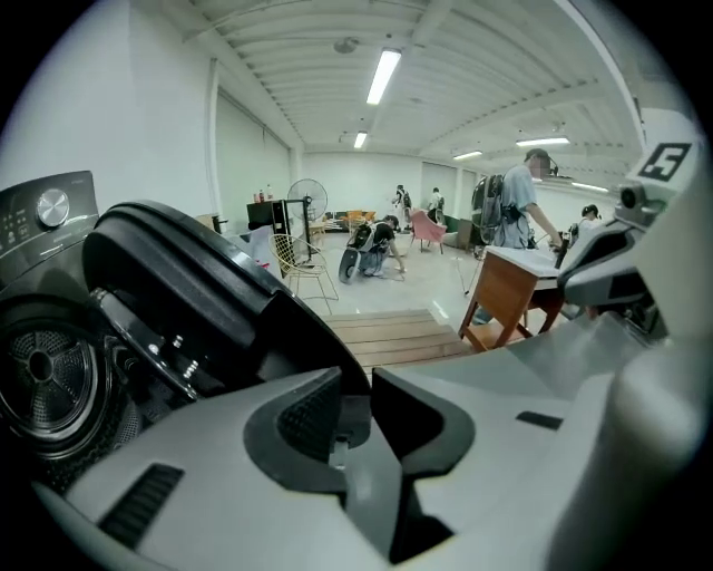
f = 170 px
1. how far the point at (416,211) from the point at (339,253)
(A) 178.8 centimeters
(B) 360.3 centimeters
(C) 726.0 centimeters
A
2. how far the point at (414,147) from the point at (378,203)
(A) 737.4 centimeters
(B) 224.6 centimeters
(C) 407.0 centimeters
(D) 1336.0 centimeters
B
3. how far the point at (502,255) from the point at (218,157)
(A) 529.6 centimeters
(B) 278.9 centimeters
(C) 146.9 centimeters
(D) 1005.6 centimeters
B
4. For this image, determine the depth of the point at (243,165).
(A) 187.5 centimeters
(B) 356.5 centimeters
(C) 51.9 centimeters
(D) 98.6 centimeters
A
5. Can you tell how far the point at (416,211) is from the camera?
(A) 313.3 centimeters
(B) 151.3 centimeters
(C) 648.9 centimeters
A
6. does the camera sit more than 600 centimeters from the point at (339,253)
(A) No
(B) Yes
A
